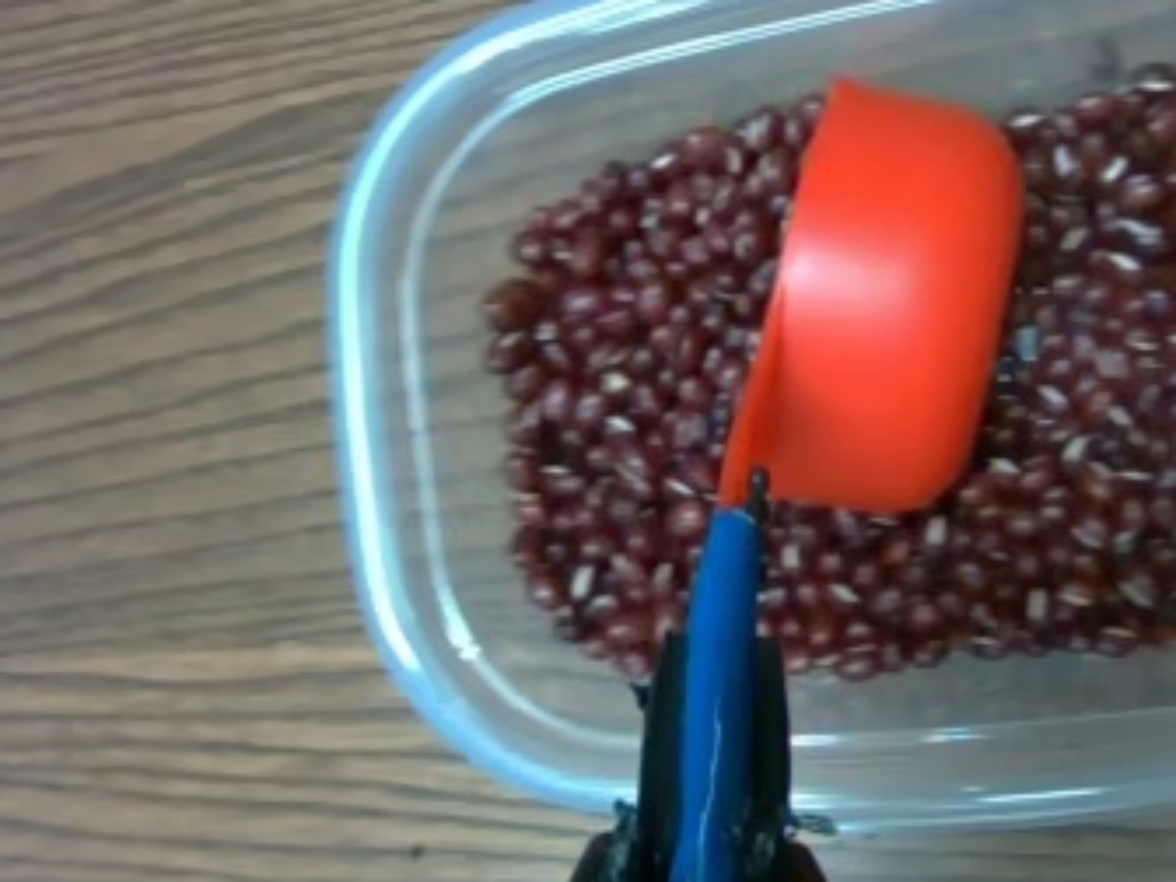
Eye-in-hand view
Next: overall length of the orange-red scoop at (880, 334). around 2.4 in
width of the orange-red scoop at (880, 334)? around 1.3 in
